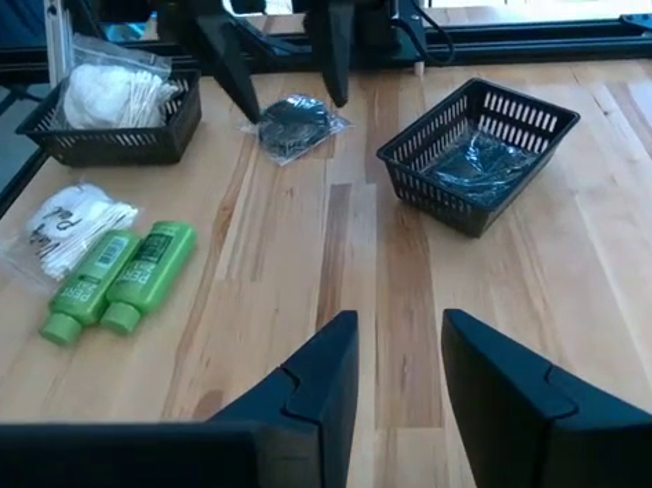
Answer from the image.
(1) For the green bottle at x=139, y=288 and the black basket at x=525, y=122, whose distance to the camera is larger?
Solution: That's the black basket.
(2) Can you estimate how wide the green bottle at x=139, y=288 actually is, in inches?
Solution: The green bottle at x=139, y=288: about 1.5in.
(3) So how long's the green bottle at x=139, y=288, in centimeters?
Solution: About 9.9cm, I think.
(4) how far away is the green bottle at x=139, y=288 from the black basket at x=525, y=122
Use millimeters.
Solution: Roughly 366mm in a straight line.
